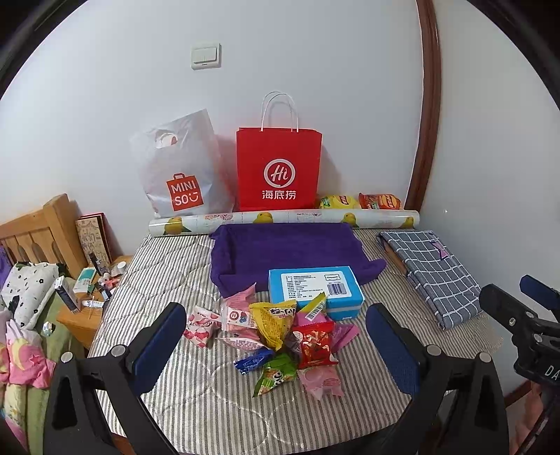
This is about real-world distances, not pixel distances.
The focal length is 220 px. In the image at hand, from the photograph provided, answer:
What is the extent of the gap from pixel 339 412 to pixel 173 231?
56.2 centimetres

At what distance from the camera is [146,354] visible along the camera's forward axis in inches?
2.51

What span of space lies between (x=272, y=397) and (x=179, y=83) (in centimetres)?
78.1

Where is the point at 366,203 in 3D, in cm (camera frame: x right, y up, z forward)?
(31.8, 14.1, 70.9)

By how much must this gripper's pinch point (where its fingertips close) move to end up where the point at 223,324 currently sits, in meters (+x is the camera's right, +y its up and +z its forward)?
(-0.078, -0.083, 0.162)

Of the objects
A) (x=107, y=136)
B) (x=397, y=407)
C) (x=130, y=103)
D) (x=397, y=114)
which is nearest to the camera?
(x=397, y=407)

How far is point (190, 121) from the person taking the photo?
0.412 metres

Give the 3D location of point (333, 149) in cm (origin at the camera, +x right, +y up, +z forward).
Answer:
(19.1, 31.4, 65.7)

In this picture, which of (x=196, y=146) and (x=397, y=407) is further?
(x=196, y=146)

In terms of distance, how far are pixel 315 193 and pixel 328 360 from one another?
47.3 centimetres

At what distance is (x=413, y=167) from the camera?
71.6 cm

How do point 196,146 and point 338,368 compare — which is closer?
point 338,368

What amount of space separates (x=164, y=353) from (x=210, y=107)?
65.7cm

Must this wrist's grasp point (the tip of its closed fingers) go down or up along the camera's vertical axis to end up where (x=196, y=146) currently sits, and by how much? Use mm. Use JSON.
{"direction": "up", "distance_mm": 268}

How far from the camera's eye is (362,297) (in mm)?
336

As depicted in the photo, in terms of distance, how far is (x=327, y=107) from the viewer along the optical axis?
1.875ft

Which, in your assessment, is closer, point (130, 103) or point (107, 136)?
point (130, 103)

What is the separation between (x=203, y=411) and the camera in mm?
216

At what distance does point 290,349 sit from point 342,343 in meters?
0.094

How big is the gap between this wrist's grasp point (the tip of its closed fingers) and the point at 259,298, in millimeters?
284

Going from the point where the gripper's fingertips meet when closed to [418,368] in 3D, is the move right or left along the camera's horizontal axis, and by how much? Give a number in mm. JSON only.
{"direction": "right", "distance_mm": 52}

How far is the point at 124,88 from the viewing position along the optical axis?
1.375 feet

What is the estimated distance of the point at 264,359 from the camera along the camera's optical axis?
25.1 centimetres

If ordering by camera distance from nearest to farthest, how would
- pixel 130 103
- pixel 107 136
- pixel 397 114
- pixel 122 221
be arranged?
pixel 130 103, pixel 107 136, pixel 397 114, pixel 122 221

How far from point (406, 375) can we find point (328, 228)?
53.9cm

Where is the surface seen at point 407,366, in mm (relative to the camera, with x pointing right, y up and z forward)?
(51, -48, 62)

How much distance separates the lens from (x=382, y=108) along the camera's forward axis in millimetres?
578
